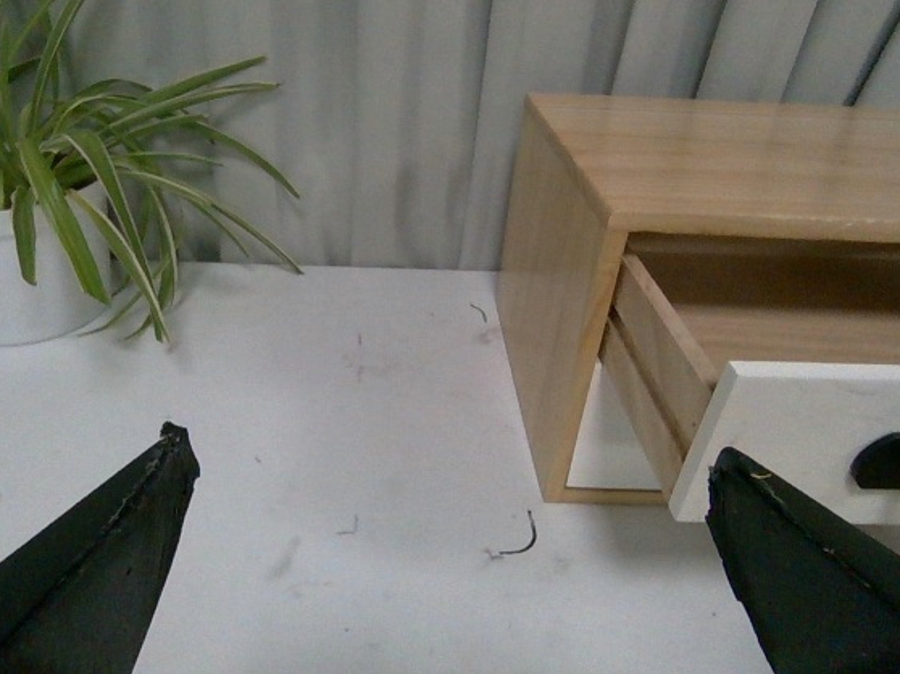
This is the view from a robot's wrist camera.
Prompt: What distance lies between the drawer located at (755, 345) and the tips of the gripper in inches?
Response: about 13.1 inches

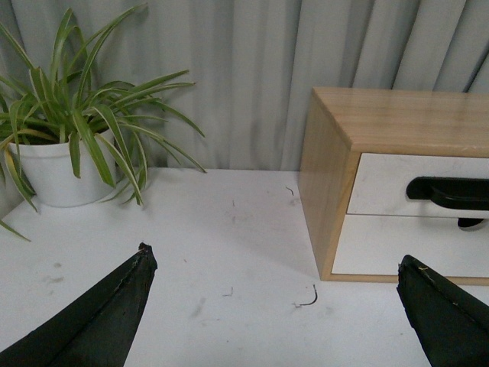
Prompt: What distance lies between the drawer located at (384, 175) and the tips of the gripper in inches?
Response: about 11.0 inches

